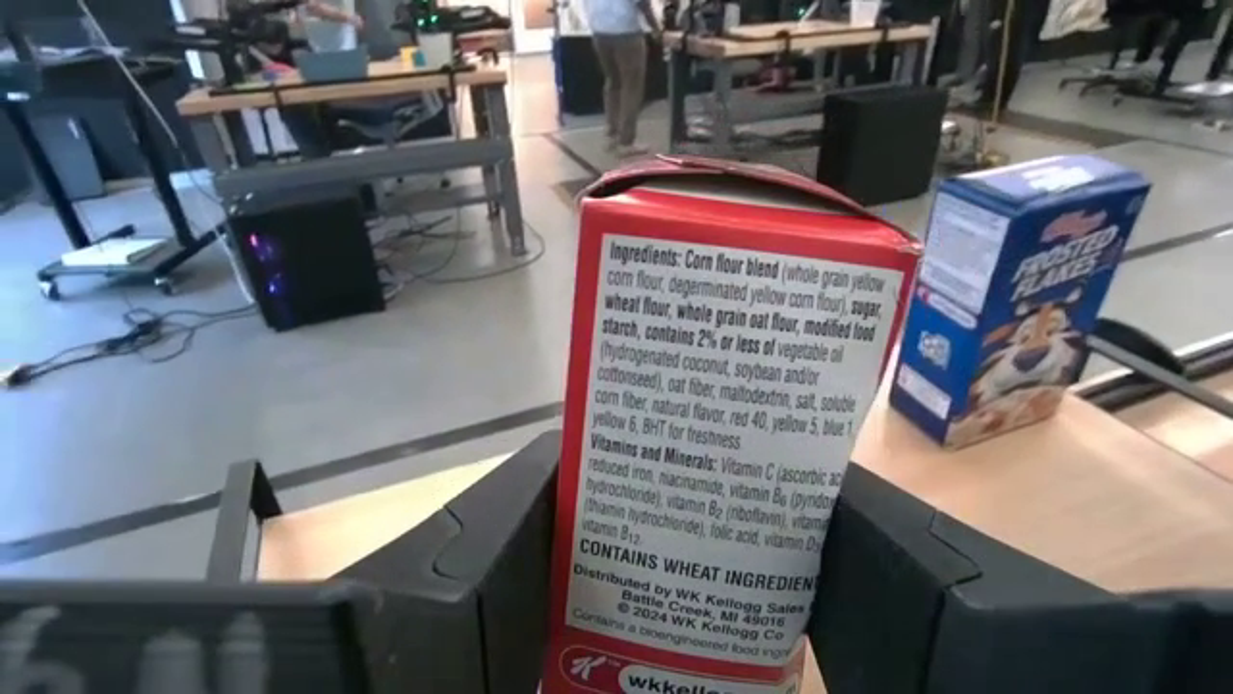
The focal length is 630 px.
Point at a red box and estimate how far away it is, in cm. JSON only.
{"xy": [723, 425], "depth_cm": 7.8}
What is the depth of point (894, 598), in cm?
6.6
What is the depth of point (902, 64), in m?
3.462
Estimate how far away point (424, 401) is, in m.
2.091
